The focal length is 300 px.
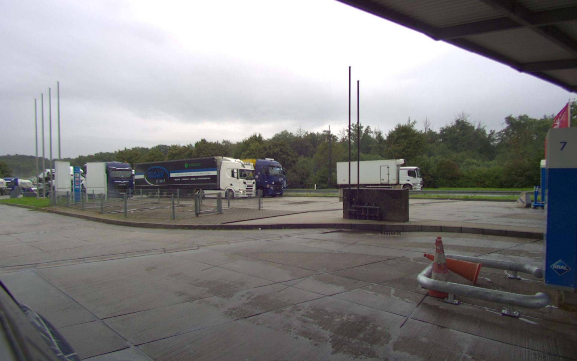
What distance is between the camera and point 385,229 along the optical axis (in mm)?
9219

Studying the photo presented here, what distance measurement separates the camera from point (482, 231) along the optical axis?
8.10 meters

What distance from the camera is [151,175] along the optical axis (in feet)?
113

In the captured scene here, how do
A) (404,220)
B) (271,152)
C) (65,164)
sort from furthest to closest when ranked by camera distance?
(271,152) > (65,164) > (404,220)

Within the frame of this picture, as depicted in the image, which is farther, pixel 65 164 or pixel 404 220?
pixel 65 164

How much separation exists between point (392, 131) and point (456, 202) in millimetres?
27372

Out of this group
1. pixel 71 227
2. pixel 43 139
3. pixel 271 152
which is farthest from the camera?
pixel 271 152

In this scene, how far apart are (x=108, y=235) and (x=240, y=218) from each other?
4340 mm

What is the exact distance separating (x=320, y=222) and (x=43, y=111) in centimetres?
3119

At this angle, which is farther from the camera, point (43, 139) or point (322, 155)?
point (322, 155)

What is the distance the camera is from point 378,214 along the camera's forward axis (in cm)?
988

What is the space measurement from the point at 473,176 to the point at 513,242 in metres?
37.8

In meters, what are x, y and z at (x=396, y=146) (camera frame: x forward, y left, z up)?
(43.51, -16.32, 4.62)

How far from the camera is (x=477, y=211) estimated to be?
1452 cm

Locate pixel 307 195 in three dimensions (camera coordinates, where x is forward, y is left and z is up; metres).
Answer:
(32.76, -2.59, -1.67)

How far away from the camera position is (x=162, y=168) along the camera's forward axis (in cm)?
3353

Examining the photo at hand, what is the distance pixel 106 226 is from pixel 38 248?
383 cm

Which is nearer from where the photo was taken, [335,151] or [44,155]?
[44,155]

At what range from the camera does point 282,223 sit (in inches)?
386

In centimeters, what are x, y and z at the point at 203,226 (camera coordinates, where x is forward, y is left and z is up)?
(976, 264, -148)

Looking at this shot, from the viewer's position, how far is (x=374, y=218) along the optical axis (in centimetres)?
1007

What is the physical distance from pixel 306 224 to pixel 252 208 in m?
4.89

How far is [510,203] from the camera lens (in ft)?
63.5
